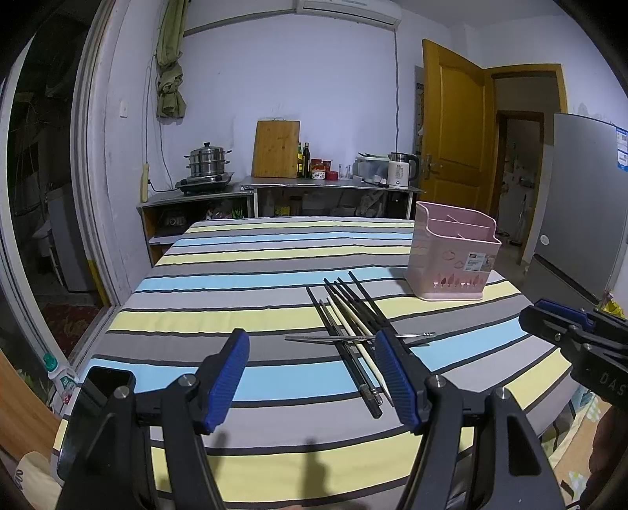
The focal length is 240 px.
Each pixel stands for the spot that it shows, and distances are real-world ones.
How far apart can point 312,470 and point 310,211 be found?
1.67 m

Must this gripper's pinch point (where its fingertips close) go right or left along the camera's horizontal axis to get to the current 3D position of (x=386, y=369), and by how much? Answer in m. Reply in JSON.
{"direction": "right", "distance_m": 0.033}

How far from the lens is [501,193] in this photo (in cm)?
253.7

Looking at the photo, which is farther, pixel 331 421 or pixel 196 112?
pixel 196 112

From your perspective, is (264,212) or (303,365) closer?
(303,365)

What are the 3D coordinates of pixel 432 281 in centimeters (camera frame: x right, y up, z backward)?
(19.0, -1.9, -34.2)

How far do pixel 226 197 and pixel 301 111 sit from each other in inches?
34.53

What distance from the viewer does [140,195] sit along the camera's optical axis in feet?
3.75

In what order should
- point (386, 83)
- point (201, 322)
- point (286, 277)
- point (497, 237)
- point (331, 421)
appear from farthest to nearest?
point (497, 237)
point (386, 83)
point (286, 277)
point (201, 322)
point (331, 421)

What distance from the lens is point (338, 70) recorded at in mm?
1349

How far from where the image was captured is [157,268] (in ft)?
1.38

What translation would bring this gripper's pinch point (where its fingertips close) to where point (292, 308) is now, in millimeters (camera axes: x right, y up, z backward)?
(-25, -21, -204)

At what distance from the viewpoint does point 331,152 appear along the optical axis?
163.8cm

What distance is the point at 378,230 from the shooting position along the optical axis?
666 millimetres

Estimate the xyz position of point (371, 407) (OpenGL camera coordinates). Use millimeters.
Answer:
(58, -132, -197)

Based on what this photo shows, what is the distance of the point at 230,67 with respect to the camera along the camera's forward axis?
4.022 ft

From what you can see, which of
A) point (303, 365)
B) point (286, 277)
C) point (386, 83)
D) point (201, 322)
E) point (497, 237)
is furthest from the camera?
point (497, 237)

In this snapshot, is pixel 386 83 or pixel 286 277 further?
pixel 386 83

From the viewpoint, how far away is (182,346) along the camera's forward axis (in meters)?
0.25

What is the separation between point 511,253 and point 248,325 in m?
3.61

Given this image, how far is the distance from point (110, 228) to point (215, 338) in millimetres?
1165

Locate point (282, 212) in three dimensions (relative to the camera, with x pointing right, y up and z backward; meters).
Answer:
(-0.193, 0.391, -1.663)

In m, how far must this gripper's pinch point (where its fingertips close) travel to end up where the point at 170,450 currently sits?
0.10

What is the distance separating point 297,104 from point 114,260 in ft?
5.12

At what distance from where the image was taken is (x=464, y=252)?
0.31 m

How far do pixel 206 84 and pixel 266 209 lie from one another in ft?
3.60

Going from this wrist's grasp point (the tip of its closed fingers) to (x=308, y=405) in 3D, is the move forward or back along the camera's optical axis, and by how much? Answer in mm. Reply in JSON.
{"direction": "forward", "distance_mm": 71}
